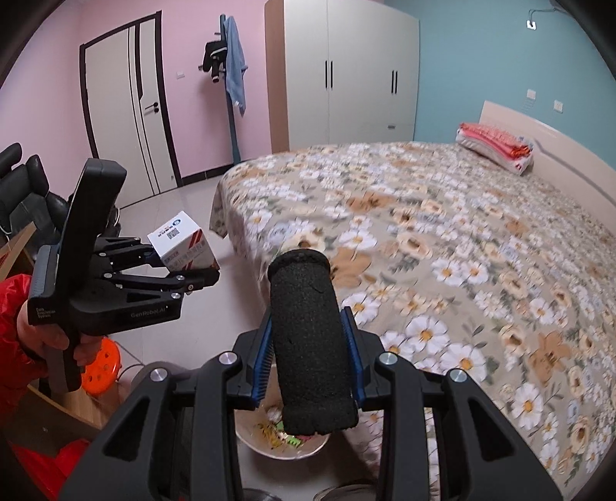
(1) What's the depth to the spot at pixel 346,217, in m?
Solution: About 0.57 m from the camera.
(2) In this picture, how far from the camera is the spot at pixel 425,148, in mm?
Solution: Depth: 1234 mm.
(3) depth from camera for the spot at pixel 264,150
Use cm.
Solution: It's roughly 239 cm from the lens.
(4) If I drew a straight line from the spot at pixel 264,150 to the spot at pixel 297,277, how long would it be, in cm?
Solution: About 261 cm.
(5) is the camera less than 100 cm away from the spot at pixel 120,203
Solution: No.
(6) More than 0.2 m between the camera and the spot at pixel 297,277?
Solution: No.
